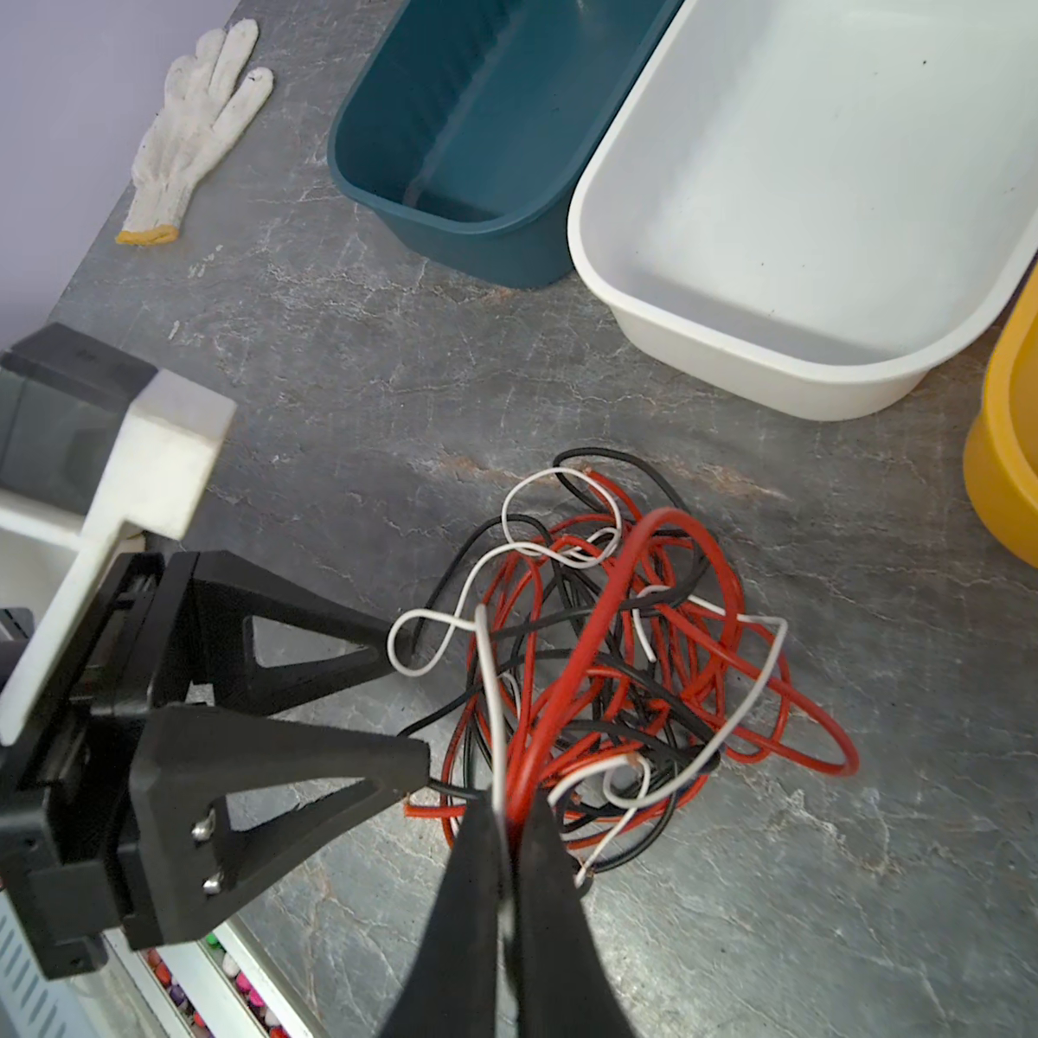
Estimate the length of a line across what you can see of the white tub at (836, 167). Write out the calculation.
Real size ≈ 17.0 cm
Opposite edges: (661, 43), (1037, 246)
Size in the image = √((1037 - 661)² + (246 - 43)²) = 427 px
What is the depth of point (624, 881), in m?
0.24
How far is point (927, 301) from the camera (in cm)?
24.9
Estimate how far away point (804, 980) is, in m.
0.21
